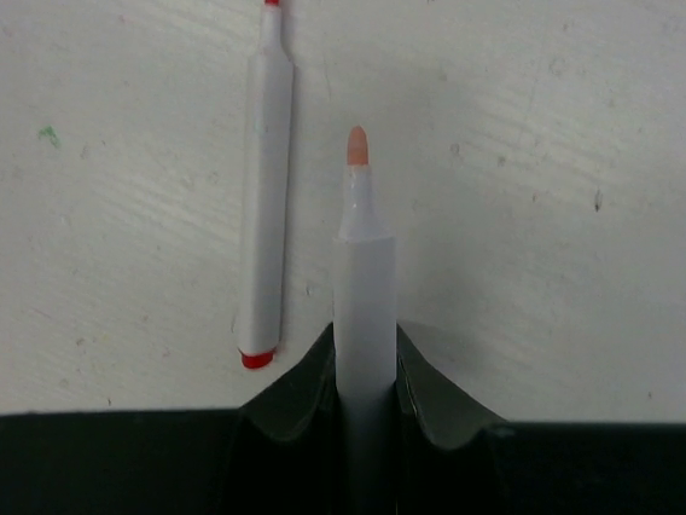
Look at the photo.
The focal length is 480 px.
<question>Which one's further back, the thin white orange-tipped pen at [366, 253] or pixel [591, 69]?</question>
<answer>That's pixel [591, 69].</answer>
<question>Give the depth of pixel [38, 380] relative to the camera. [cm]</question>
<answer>17.6cm or so.</answer>
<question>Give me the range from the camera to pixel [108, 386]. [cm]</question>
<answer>Around 17.2cm.</answer>
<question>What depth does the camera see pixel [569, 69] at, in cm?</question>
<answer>I'd estimate 12.4cm.</answer>
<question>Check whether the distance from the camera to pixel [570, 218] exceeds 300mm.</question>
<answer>No</answer>
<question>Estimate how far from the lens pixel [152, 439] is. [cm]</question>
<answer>3.4cm.</answer>
